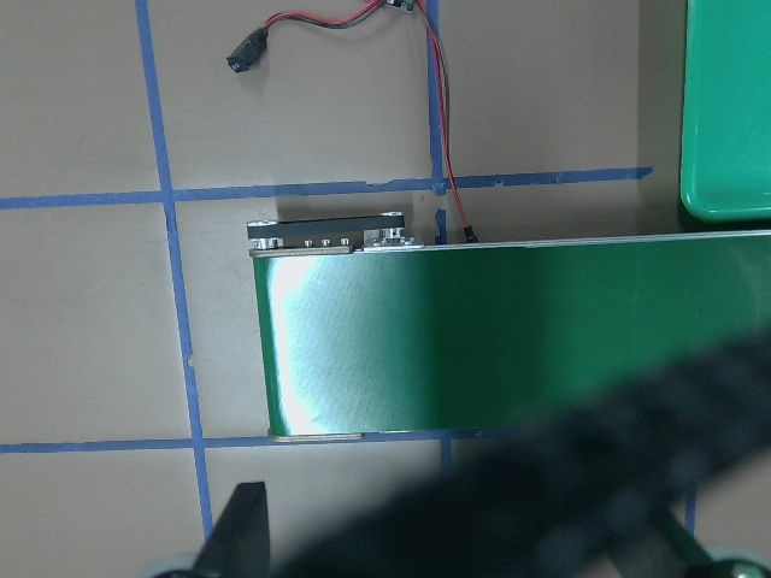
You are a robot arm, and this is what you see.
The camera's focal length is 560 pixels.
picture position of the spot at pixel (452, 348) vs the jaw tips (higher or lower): higher
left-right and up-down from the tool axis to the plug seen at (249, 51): 0.127 m to the left, 0.217 m up
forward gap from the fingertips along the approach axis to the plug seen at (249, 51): 0.316 m
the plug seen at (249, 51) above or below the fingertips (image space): above
